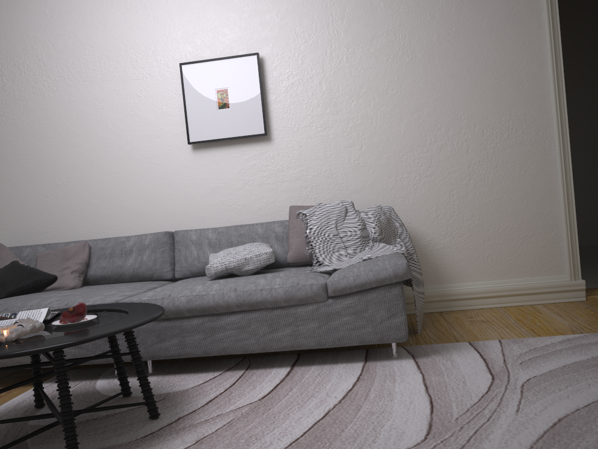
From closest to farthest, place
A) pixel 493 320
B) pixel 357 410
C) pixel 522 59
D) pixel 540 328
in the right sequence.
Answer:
pixel 357 410
pixel 540 328
pixel 493 320
pixel 522 59

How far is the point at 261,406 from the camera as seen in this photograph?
7.16ft

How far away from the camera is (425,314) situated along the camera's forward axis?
11.9 feet

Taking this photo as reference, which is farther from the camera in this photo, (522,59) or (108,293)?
(522,59)

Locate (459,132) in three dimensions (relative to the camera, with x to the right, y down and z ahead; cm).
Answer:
(110, -63, 360)

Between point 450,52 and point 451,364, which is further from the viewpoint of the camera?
point 450,52

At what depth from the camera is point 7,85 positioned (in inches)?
161

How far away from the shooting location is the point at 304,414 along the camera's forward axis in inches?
80.6

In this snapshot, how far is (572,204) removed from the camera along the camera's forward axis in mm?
3501

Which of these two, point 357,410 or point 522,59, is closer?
point 357,410

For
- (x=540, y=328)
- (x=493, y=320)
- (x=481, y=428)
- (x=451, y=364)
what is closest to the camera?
(x=481, y=428)

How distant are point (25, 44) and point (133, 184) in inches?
52.7

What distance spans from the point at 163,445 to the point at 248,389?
0.56m

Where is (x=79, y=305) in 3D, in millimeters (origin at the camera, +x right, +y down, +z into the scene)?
(-872, 322, 2145)

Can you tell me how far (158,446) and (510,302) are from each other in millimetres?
2573

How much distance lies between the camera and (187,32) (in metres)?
3.86

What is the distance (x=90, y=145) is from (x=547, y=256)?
11.0ft

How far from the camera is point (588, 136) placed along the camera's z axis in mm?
6598

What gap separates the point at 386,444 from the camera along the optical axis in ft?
5.62

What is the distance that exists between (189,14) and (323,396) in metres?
2.90

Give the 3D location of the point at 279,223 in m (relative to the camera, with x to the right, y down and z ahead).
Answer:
(-0.13, -0.01, 3.51)

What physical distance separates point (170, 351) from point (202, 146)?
1.65m

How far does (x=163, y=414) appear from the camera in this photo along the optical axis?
222cm
